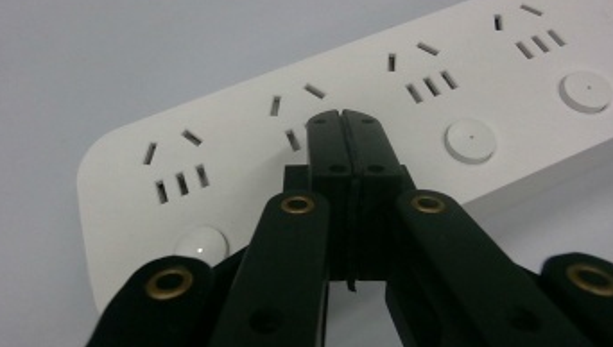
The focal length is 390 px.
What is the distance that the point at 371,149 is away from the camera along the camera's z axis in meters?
0.088

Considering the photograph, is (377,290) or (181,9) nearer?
(377,290)

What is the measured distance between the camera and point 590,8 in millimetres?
134

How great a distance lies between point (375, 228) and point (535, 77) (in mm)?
85

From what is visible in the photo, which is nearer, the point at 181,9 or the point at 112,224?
the point at 112,224

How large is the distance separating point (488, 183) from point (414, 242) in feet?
0.189

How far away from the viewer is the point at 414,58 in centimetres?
13.2

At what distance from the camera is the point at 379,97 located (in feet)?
0.414

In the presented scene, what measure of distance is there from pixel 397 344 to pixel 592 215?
0.272ft

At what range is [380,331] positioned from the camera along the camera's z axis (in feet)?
0.411

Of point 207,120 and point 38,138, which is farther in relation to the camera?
point 38,138

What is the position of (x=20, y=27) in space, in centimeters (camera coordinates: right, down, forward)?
(-14.8, -7.6, 20.0)

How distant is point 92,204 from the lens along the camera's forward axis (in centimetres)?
11.8

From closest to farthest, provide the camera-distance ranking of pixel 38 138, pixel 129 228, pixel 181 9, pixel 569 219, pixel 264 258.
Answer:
pixel 264 258, pixel 129 228, pixel 569 219, pixel 38 138, pixel 181 9

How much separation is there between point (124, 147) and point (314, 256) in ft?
0.291

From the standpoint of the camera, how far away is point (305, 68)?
13.3 centimetres

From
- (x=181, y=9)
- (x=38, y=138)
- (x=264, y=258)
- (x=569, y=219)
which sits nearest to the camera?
(x=264, y=258)

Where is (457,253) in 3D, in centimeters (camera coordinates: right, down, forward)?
(2.4, 1.3, 6.2)

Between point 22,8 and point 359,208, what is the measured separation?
22.6 centimetres

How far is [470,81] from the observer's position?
126mm

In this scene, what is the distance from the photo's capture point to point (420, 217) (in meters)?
0.071

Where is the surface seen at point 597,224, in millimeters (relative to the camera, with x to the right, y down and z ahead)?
(102, 18, 133)
